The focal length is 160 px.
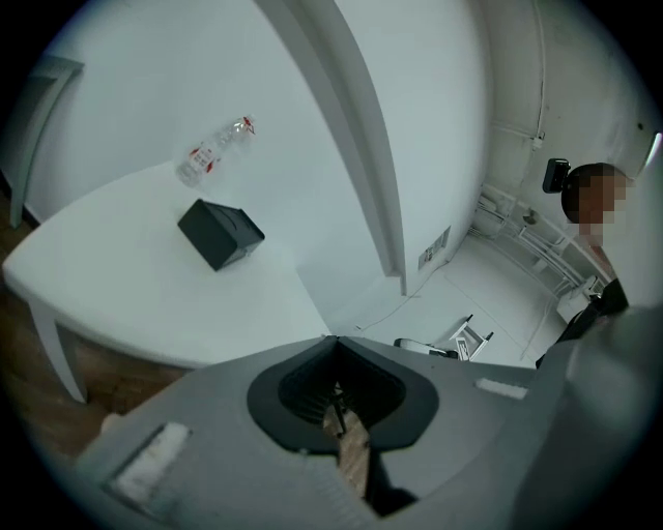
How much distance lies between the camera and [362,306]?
1798 millimetres

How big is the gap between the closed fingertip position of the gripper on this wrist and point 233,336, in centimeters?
22.0

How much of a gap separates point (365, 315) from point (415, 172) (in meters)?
1.772

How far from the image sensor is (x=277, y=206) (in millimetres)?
638

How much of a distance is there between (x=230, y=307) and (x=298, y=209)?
21.74 inches

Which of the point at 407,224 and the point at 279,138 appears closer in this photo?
the point at 279,138

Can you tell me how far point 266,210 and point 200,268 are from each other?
1.459 feet

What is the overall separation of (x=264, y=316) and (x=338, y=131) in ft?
2.407

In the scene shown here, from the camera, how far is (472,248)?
6.715 ft

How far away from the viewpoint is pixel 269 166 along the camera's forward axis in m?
0.517

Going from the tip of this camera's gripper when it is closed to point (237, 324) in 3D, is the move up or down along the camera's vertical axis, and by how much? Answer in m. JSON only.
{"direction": "down", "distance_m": 0.060}

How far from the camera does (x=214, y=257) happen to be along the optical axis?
27.8 centimetres

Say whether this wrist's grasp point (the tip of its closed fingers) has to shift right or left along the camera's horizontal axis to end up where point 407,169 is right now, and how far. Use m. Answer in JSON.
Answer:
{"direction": "right", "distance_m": 0.369}

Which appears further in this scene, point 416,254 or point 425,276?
point 425,276

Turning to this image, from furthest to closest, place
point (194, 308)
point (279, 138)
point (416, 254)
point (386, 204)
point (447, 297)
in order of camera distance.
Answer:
point (447, 297) > point (416, 254) > point (386, 204) > point (279, 138) > point (194, 308)

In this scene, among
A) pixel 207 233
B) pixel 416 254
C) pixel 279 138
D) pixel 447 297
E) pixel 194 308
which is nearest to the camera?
pixel 194 308

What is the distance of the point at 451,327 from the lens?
5.647 ft

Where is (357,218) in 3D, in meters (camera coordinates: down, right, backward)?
(-0.271, 0.159, -0.928)

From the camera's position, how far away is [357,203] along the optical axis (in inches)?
33.38

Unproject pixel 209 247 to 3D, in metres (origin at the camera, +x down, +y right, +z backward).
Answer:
(-0.031, -0.248, -0.271)

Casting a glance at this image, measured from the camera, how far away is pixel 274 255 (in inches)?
29.22

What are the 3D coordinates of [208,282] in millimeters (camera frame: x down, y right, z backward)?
(36, -234, -252)

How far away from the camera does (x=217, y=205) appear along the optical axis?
324 mm

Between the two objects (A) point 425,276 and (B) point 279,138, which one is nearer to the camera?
(B) point 279,138

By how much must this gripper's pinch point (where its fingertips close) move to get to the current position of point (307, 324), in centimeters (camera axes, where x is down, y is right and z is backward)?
(16.2, -9.4, -41.4)

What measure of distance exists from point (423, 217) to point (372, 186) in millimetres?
488

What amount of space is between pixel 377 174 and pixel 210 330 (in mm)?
920
